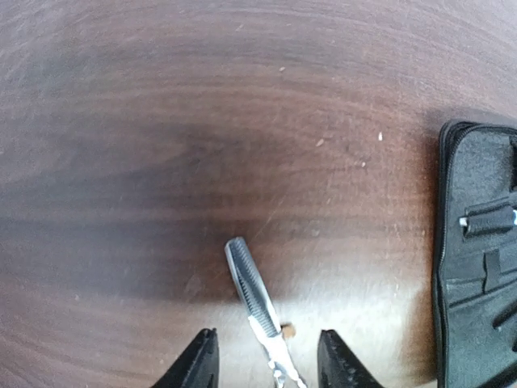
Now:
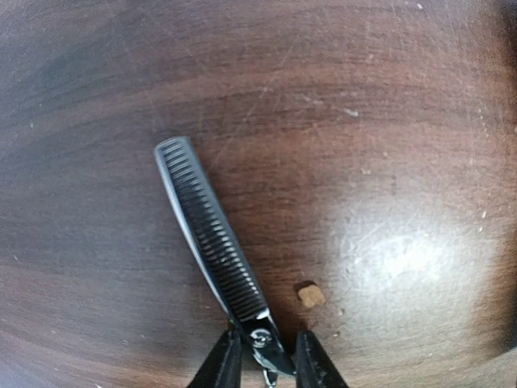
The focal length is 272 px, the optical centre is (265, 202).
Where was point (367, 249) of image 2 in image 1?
[321, 306]
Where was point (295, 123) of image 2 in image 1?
[284, 237]
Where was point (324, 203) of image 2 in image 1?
[297, 280]
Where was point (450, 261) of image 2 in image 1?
[374, 314]
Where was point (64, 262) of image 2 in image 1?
[123, 304]
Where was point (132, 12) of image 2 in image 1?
[194, 154]
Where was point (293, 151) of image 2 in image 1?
[282, 252]
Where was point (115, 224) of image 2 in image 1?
[172, 284]
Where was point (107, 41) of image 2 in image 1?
[176, 170]
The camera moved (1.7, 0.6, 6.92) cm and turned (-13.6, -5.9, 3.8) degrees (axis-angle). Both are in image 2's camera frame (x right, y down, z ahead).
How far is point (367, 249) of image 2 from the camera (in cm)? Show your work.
Match in image 1: (321, 306)
Lens distortion: too large to triangulate
Depth by eye ≈ 8.5 cm
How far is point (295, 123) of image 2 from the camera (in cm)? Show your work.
Match in image 1: (284, 237)
Lens distortion: small
Corrected for the turn = (284, 237) rotated by (13.6, 5.9, -3.8) degrees = (313, 170)
Shift in y = 170 − 123 = 47 px
Pixels from centre = 170 − 202 = -32 px
Depth = (focal length × move down − pixels from centre × move ahead) / shift = (272 × 0.6 − (-32) × 6.92) / 47 = (163.2 − (-221.44)) / 47 = 384.64 / 47 = 8.2 cm
